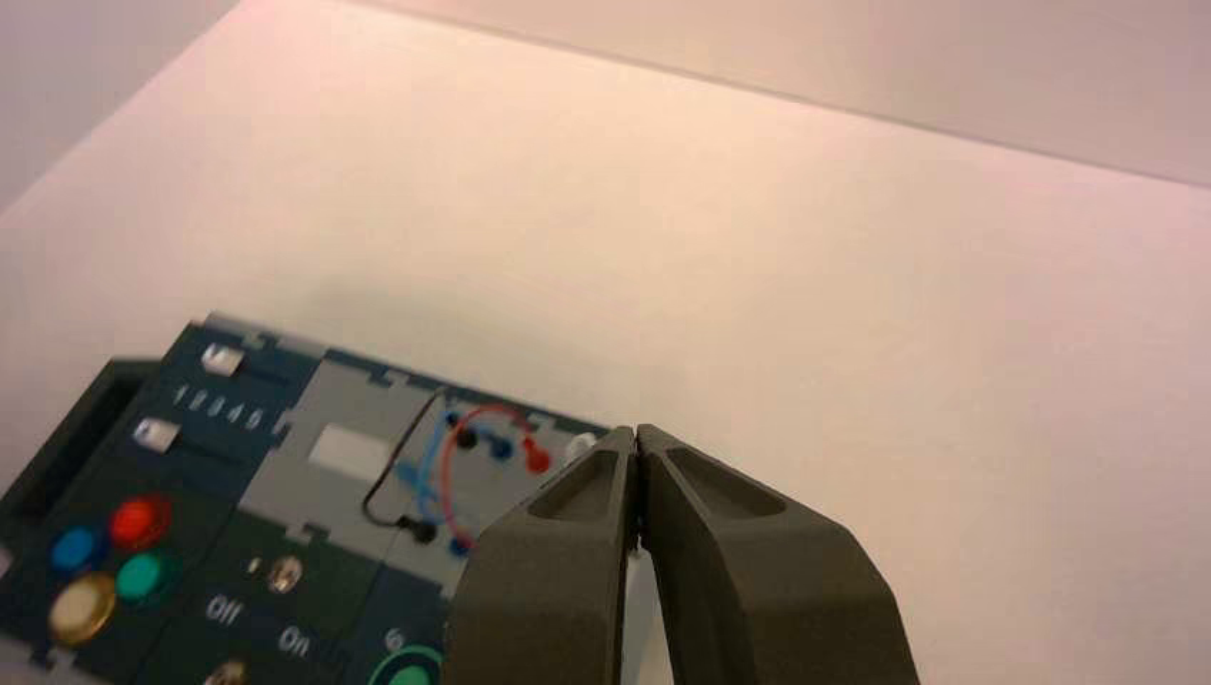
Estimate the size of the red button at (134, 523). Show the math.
True size: about 3.2 cm
Edges: (110, 523), (169, 523)
Apparent size = 169 - 110 = 59 px
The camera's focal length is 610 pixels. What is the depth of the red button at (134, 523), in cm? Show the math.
Depth = focal length * true size / apparent size = 610 * 3.2 / 59 = 33.1 cm
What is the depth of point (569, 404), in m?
0.455
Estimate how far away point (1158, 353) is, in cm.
43.6
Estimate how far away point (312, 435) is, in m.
0.365
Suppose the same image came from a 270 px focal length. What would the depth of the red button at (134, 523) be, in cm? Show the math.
Depth = focal length * true size / apparent size = 270 * 3.2 / 59 = 14.6 cm
